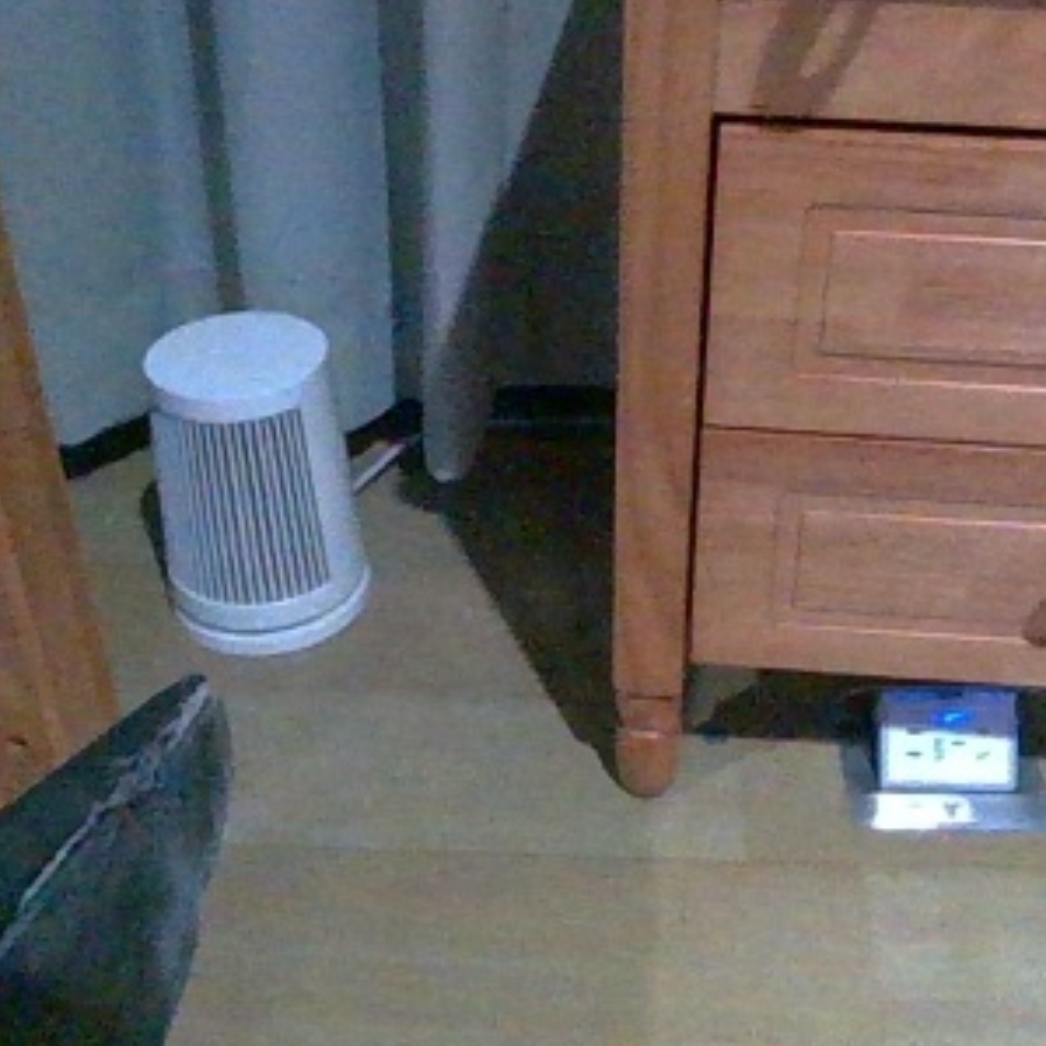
The heater @ (257, 481) measures 119 mm across.
The heater @ (257, 481) appears at a camera distance of 855 mm.
The length of the heater @ (257, 481) is about 219 mm.
